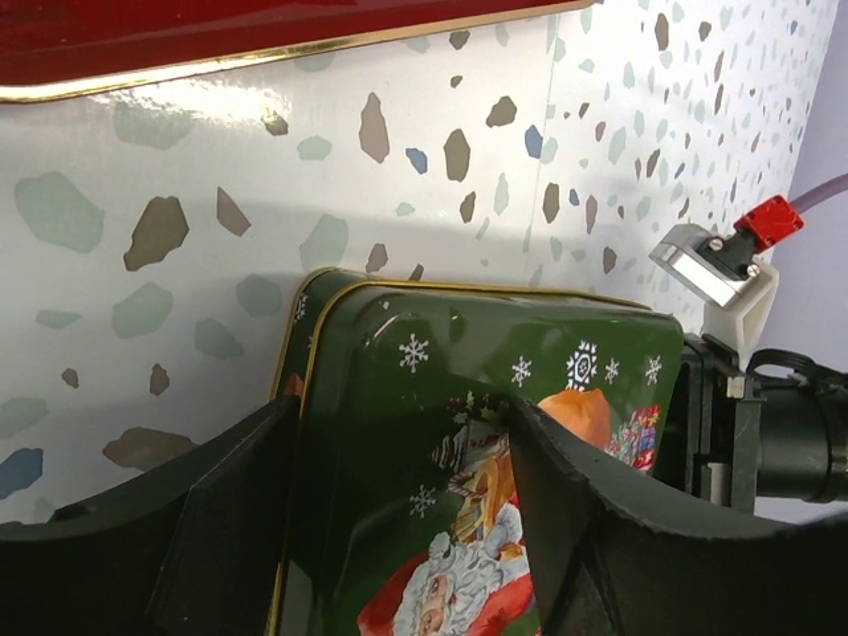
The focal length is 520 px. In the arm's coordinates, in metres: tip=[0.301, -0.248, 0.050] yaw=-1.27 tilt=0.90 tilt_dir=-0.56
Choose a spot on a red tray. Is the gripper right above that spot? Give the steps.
Red tray: pixel (62, 47)
Going straight down, the gripper lands at: (404, 407)
Error right in the image ~ -0.063 m
Error up in the image ~ 0.089 m
Image right, in the arm's axes = (cos(yaw), sin(yaw)) = (cos(-1.27), sin(-1.27)) = (0.296, -0.955)
Image up, in the arm's axes = (-sin(yaw), cos(yaw)) = (0.955, 0.296)
Move = error right * image right + error up * image up = -0.063 * (0.296, -0.955) + 0.089 * (0.955, 0.296) = (0.066, 0.087) m
Target = tip + move = (0.301, -0.248) + (0.066, 0.087) = (0.367, -0.161) m
Distance to move = sqrt(0.066**2 + 0.087**2) = 0.109 m
Lined up (within 0.02 m)? 0.109 >= 0.02, so no
